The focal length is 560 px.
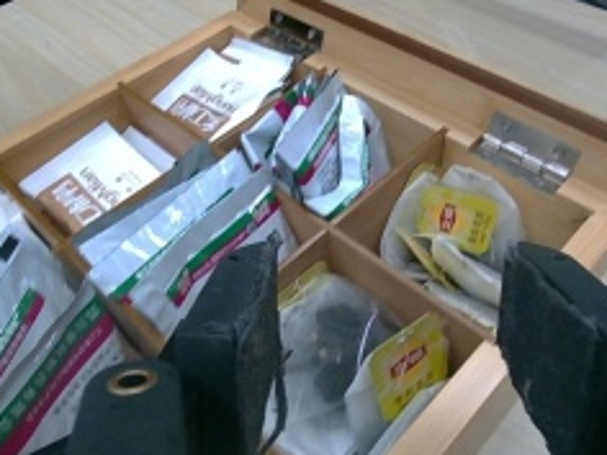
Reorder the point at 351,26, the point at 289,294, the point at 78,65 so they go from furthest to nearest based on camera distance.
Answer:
the point at 78,65 → the point at 351,26 → the point at 289,294

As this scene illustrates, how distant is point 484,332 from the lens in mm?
169

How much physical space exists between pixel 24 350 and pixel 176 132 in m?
0.116

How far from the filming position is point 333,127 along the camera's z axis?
0.235m

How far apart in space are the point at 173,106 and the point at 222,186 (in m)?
0.091

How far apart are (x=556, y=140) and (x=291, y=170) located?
103mm

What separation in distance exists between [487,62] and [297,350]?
0.494 feet

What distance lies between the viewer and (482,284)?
0.206 m

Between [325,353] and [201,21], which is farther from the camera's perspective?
[201,21]

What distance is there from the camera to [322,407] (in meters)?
0.187

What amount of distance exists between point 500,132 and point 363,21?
87 millimetres

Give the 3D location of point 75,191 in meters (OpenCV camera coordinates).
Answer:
(-0.102, -0.016, 0.259)

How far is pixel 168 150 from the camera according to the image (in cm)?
27.3

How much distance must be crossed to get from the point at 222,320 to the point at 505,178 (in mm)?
170

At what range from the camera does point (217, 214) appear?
200 mm

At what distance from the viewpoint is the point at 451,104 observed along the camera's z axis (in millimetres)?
237

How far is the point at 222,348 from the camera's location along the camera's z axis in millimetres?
70

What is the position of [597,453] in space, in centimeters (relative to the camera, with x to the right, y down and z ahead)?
(3.8, 2.9, 6.9)

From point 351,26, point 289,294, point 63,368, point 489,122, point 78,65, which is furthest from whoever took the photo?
point 78,65

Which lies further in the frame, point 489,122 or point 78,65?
point 78,65

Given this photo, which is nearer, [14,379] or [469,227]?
[14,379]

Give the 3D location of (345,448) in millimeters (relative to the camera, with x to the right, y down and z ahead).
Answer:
(13, 68, 170)

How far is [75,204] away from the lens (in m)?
0.255
